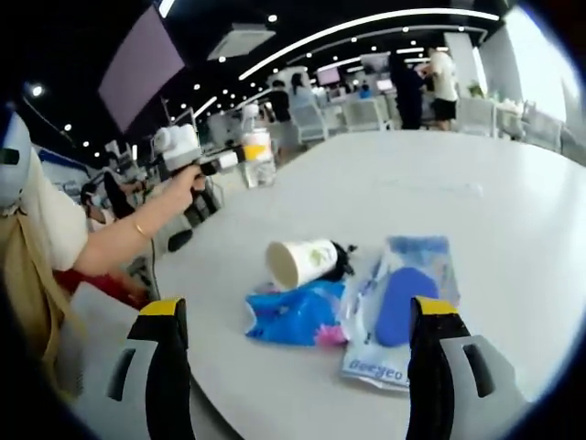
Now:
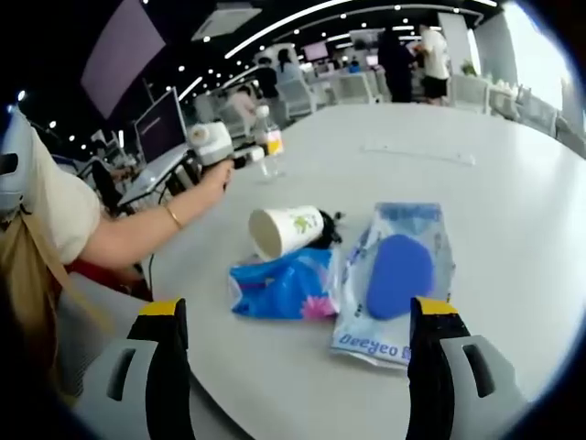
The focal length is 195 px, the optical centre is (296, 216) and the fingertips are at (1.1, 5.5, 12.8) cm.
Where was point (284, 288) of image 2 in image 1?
[298, 316]
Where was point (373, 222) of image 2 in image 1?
[383, 255]
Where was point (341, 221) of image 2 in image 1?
[353, 253]
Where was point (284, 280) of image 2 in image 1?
[298, 309]
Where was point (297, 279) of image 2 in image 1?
[311, 308]
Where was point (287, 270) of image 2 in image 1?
[301, 301]
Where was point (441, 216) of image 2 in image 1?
[449, 249]
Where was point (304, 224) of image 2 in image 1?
[319, 257]
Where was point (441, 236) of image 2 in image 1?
[448, 268]
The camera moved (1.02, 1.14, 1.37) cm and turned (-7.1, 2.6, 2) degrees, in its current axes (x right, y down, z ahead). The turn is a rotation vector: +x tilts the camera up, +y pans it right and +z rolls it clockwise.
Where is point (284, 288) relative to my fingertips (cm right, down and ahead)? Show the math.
In image 1: (298, 316)
Lens distortion: small
Corrected for the turn = (298, 316) rotated by (7.1, -2.6, -2) degrees = (292, 287)
Disparity in x = 292 − 284 = 8 px, too small to triangulate
Depth ≈ 19.8 cm
Right of the camera ≈ -1.3 cm
Down from the camera ≈ 7.7 cm
Offset = (right, down, depth) − fingertips = (-1.3, 7.7, 19.8) − (1.1, 5.5, 12.8) = (-2.4, 2.2, 7.0) cm
Between the fingers? no
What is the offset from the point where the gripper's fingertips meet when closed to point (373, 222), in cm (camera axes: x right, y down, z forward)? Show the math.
In image 1: (383, 255)
Lens distortion: small
Corrected for the turn = (383, 255) rotated by (7.1, -2.6, -2) degrees = (372, 227)
Disparity in y = 227 − 222 = 5 px, too small to triangulate
Depth ≈ 25.2 cm
Right of the camera ≈ 10.4 cm
Down from the camera ≈ 0.8 cm
Offset = (right, down, depth) − fingertips = (10.4, 0.8, 25.2) − (1.1, 5.5, 12.8) = (9.3, -4.7, 12.4) cm
Between the fingers? no
